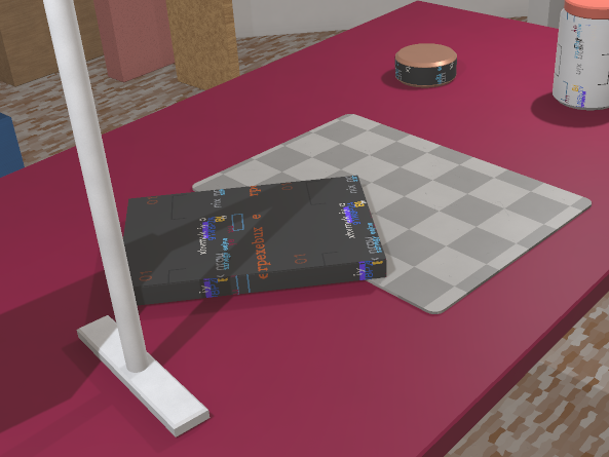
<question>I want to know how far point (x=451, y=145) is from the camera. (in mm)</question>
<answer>1016 mm.</answer>
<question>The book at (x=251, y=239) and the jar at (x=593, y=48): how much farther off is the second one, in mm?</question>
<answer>by 212 mm</answer>
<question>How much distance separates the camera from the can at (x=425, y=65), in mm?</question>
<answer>Close to 1151 mm.</answer>
